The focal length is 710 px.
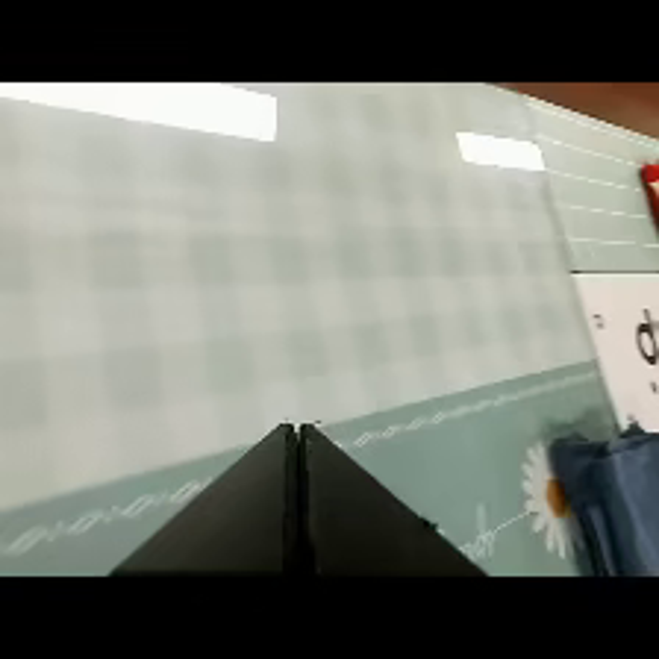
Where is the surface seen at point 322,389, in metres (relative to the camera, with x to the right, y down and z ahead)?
(0.012, 0.039, 0.564)

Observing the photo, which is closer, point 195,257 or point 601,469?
point 195,257

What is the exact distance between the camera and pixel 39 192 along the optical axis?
0.454m

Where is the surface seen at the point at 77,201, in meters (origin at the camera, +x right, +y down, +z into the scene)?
(-0.152, -0.093, 0.469)

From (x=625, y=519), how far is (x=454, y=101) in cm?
49.9

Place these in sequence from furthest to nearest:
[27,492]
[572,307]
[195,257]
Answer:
[572,307], [195,257], [27,492]

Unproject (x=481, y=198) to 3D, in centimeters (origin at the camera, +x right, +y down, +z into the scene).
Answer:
(19.8, -16.3, 80.6)

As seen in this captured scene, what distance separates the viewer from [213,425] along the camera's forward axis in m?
0.490

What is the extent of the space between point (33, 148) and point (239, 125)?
0.614 ft

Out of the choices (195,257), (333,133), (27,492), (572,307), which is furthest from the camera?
(572,307)

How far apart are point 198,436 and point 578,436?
48.5cm

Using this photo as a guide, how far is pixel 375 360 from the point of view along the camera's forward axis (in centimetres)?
61.2

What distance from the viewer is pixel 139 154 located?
0.515 metres

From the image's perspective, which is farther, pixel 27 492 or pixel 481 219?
pixel 481 219

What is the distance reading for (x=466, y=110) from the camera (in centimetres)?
84.8

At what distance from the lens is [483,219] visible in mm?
798

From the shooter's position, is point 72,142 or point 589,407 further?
point 589,407

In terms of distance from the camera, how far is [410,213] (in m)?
0.710

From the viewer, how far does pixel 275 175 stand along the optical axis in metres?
0.599

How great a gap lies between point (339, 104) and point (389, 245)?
0.149m

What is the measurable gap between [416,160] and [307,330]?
27.9 cm

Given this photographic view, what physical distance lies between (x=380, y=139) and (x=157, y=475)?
0.427 m

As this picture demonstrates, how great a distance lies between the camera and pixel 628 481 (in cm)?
69.7
